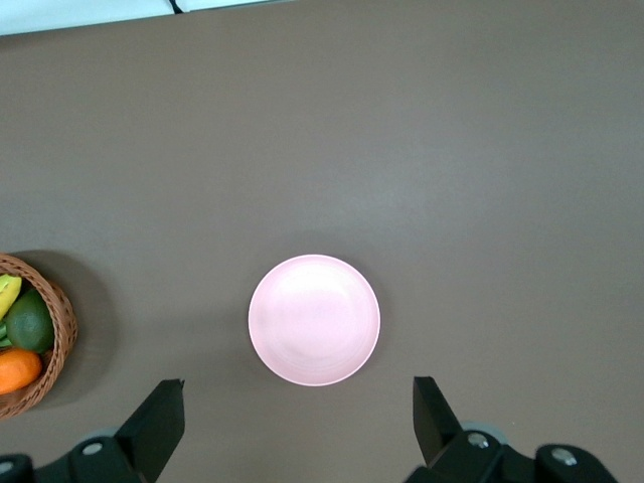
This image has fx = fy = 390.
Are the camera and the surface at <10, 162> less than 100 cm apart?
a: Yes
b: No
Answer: a
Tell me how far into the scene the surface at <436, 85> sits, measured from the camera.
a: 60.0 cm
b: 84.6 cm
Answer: a
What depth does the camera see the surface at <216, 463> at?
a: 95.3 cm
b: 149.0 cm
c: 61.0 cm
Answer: c
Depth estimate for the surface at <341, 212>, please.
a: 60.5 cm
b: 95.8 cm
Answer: a
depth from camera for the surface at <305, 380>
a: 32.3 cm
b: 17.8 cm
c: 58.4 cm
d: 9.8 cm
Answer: c
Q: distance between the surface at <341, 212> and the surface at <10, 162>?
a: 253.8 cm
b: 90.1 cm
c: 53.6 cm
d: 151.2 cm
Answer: c
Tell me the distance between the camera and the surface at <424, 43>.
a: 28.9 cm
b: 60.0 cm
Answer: b
